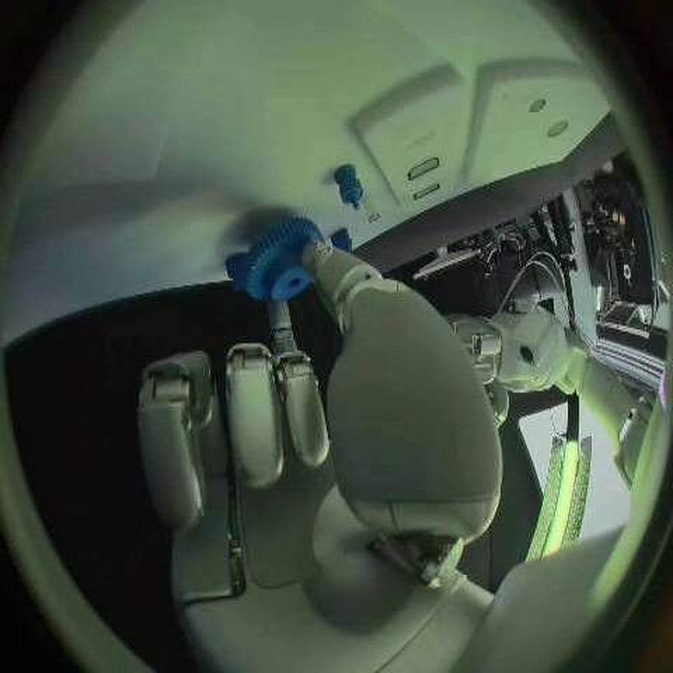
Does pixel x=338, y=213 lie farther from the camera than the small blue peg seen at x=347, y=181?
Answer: Yes
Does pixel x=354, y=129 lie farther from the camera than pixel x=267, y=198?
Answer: No
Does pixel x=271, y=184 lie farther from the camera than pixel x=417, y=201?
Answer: No
